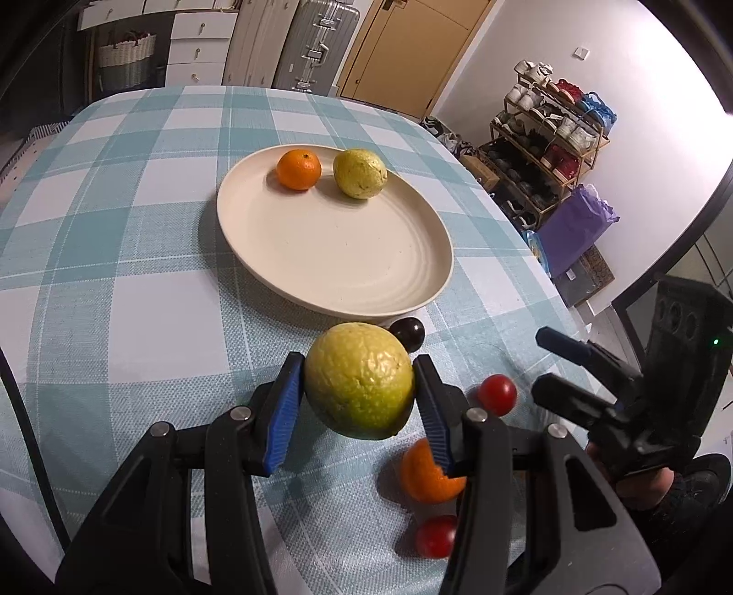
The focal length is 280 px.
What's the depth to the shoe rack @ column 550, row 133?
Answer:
Looks like 1193 millimeters.
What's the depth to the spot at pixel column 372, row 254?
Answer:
Looks like 227 millimeters.
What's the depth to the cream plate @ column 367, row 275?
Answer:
Looks like 212 millimeters.
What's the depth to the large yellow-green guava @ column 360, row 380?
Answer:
Looks like 95 millimeters.
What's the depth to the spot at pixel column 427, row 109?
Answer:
Looks like 2194 millimeters.
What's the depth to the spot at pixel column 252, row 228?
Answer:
Looks like 194 millimeters.
